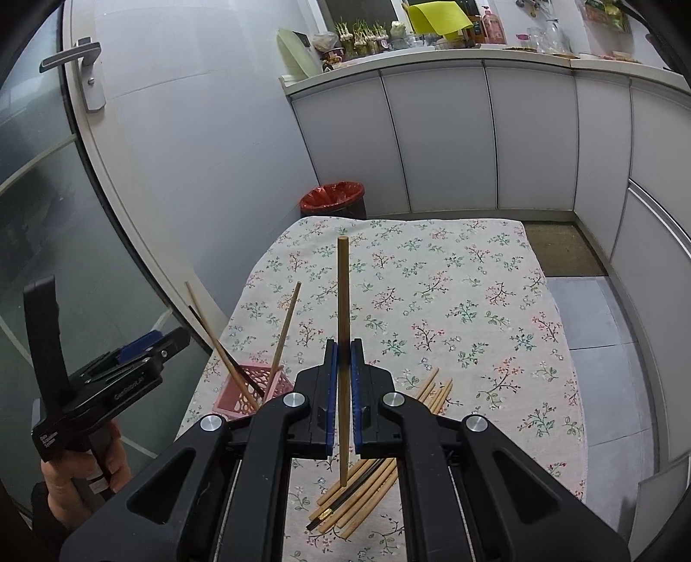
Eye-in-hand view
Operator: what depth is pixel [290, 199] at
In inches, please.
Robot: About 38.8 in.
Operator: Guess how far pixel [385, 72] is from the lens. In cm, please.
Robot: About 76.0 cm.
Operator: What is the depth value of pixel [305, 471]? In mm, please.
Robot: About 271 mm.
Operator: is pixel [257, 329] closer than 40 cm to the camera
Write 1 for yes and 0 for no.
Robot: 0
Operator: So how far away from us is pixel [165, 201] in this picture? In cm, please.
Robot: About 49.9 cm.
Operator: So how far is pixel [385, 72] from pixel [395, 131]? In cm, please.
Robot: About 25.3 cm.
